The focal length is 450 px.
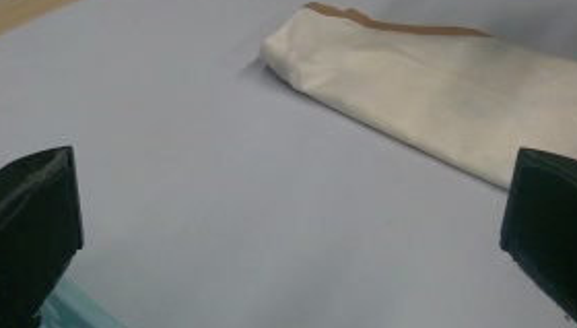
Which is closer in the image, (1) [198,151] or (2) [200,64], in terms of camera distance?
(1) [198,151]

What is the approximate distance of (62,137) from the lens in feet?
0.905

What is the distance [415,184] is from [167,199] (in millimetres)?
146

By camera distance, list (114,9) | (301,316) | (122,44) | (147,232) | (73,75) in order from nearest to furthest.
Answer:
(301,316), (147,232), (73,75), (122,44), (114,9)

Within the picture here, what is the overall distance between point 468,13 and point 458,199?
23.6 centimetres

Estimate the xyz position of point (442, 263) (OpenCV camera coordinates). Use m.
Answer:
(0.079, 0.051, 0.242)

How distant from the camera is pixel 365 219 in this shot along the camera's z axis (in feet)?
0.838

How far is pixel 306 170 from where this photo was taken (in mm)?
276

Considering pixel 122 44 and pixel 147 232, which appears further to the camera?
pixel 122 44

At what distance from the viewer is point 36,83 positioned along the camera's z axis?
30.8 centimetres

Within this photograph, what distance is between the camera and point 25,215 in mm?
65

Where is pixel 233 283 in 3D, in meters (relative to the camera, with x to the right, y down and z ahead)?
(-0.027, 0.058, 0.222)

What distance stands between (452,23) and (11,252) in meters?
0.421

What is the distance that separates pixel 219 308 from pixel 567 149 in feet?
0.782

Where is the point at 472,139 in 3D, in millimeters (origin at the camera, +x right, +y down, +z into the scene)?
(117, -16, 297)

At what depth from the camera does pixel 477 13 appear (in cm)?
42.9

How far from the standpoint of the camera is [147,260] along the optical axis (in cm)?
22.5

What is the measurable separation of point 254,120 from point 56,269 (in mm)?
230

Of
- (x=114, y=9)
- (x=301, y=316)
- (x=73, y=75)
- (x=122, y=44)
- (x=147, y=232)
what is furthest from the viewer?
(x=114, y=9)

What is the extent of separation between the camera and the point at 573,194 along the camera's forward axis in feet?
0.249

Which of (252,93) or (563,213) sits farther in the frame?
(252,93)

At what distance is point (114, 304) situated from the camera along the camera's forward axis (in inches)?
8.22

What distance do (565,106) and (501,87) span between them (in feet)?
0.139
